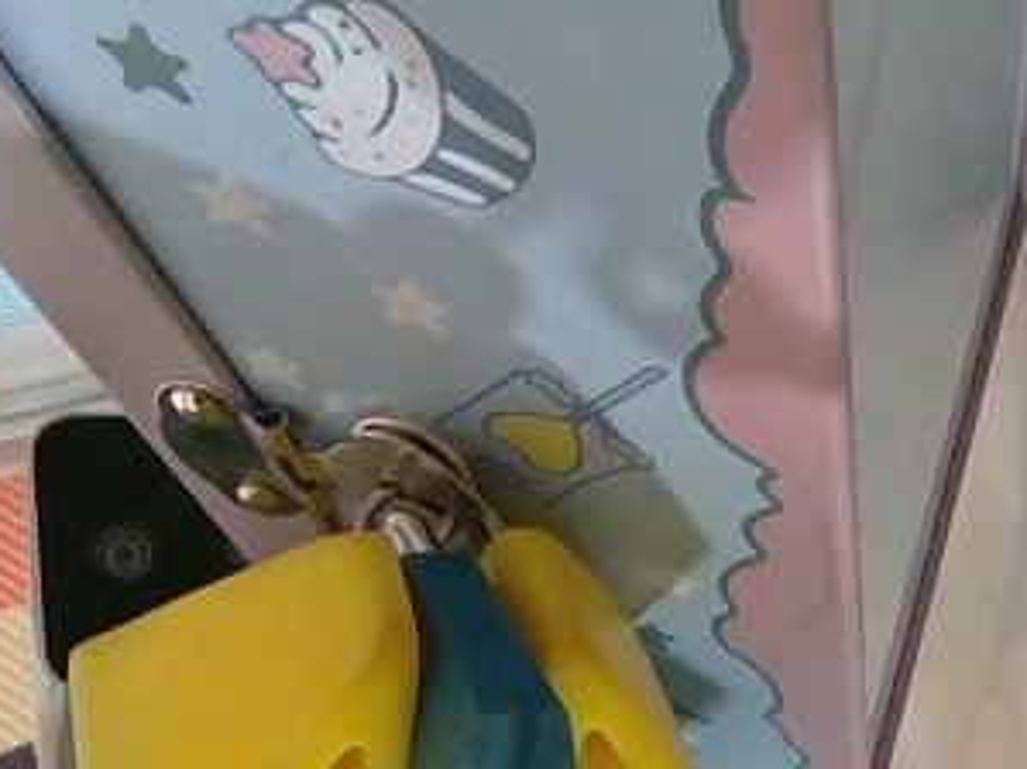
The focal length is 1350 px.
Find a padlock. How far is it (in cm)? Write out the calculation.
Position in the image: (475, 750)
Opposite edges: (415, 753), (573, 749)
Apparent span = √((573 - 415)² + (753 - 749)²) = 158 px
True span ≈ 1.2 cm
Distance = focal length · true span / apparent span = 1350 · 1.2 / 158 = 10.3 cm
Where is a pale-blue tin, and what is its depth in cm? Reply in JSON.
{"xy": [571, 166], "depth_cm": 8.8}
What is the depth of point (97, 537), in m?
0.18
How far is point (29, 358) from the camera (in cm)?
81.4
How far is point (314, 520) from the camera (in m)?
0.13
